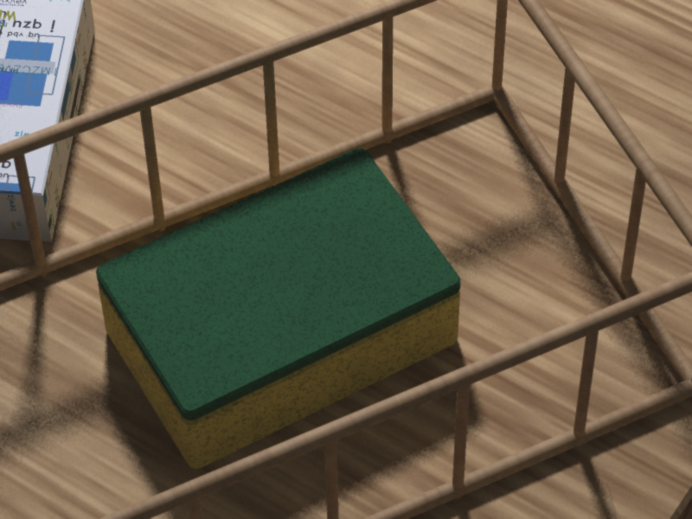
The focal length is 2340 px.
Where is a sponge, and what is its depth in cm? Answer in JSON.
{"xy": [278, 305], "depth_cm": 81.8}
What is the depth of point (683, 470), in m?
0.823
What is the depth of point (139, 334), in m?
0.812
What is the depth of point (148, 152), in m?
0.847
